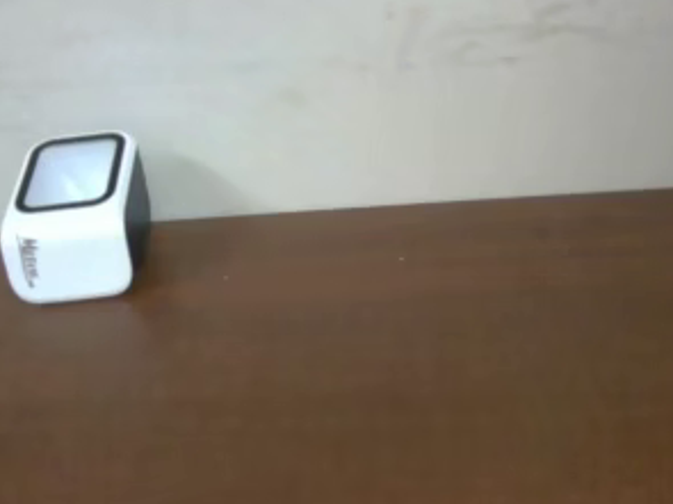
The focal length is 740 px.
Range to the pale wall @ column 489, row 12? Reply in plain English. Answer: From the lens, the pale wall @ column 489, row 12 is about 561 mm away.
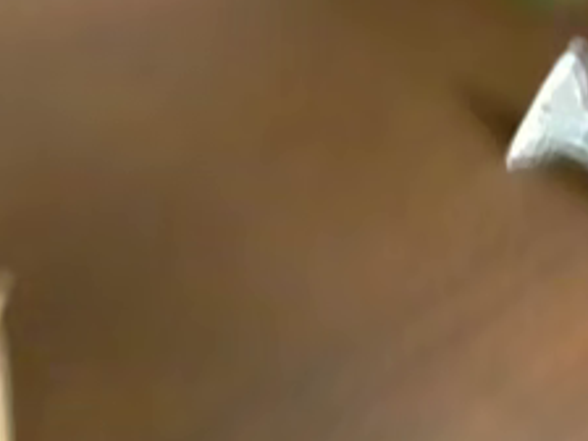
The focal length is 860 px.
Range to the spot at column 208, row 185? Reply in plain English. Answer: From the lens, the spot at column 208, row 185 is about 428 mm away.
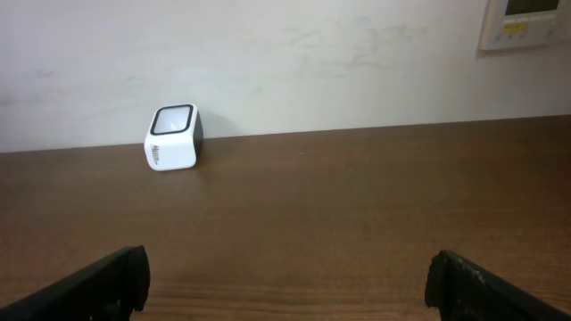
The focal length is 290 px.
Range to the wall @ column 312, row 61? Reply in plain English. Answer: From the lens, the wall @ column 312, row 61 is about 566 mm away.
